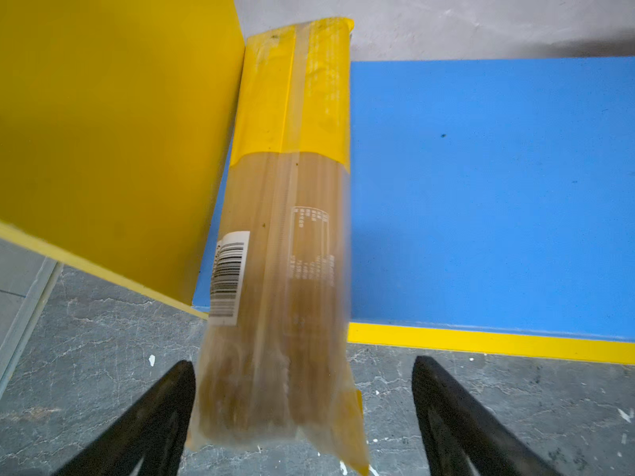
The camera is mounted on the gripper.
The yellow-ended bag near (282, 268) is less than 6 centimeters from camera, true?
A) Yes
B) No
B)
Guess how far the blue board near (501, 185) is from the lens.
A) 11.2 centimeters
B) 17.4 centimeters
B)
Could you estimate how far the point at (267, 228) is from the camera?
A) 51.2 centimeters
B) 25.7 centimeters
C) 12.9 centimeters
C)
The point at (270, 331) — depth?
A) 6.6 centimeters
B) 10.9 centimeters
B)
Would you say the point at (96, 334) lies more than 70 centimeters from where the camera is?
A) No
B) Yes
A)
